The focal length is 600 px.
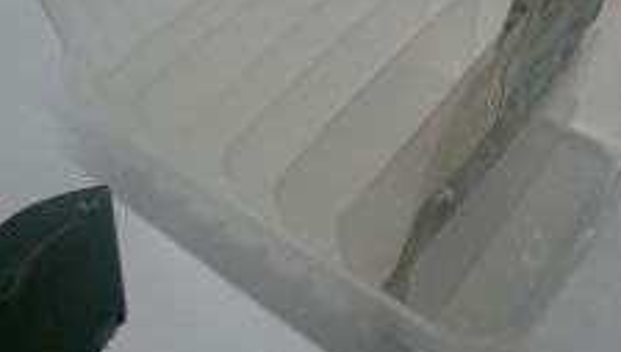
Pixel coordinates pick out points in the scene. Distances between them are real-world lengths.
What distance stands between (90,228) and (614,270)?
20.8 cm

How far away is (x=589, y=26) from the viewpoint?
0.665 feet

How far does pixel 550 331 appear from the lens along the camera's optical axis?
216mm

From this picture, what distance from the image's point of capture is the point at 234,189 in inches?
8.57

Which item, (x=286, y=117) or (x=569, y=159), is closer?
(x=286, y=117)

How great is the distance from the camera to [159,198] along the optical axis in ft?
0.944

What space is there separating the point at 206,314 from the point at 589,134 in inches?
7.23

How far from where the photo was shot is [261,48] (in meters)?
0.261

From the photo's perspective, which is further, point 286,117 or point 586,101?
point 586,101

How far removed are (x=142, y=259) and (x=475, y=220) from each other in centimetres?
14.6

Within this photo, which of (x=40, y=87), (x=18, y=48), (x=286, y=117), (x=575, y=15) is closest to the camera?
(x=575, y=15)

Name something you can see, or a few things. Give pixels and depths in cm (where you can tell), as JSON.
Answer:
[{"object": "tray", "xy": [234, 214]}, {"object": "packet", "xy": [544, 34], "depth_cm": 17.7}]

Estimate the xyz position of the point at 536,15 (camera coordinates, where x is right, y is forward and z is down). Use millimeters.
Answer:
(62, 160, -44)

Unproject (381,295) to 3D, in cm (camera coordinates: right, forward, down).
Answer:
(2.2, 18.1, 3.6)

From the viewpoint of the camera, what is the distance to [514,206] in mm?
248

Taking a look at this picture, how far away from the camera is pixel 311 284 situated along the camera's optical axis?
0.808 feet

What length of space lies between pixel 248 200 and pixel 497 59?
10.1 cm

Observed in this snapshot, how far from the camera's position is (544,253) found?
23.6 centimetres
